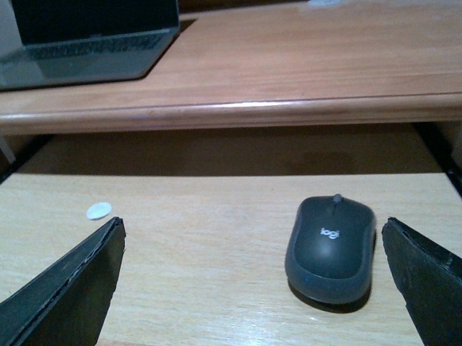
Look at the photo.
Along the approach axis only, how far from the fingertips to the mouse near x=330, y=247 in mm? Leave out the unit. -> 75
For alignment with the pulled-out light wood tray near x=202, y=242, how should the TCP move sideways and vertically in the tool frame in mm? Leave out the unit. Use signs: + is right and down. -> (-28, 129)
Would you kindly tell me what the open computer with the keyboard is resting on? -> It is resting on top of the brown wooden desk.
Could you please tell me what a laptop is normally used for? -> A laptop is normally used for computing tasks such as typing, browsing the web and running programs.
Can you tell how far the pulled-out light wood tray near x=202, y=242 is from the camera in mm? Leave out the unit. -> 272
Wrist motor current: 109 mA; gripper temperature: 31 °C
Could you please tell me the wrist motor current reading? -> The wrist motor current reading is 109 mA.
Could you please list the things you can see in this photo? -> I can see a laptop, a wooden desk with a pulled-out light wood surface, a dark computer mouse, a small pale round object and two dark gripper fingers.
